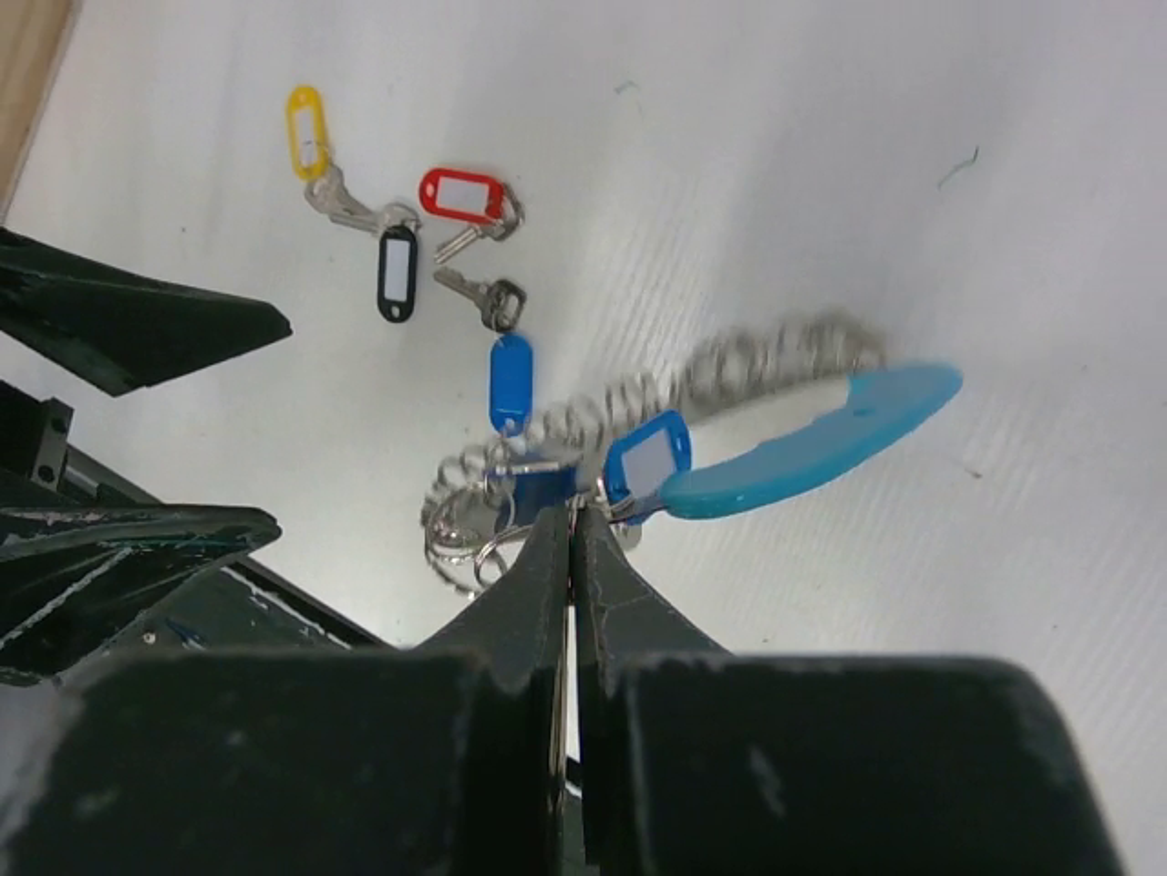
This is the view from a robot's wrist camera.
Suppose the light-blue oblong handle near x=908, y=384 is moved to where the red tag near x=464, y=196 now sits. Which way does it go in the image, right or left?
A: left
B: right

A

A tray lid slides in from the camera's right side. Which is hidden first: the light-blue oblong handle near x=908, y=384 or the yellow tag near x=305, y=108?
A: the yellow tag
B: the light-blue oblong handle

B

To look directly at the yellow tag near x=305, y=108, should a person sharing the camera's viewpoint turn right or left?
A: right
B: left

B

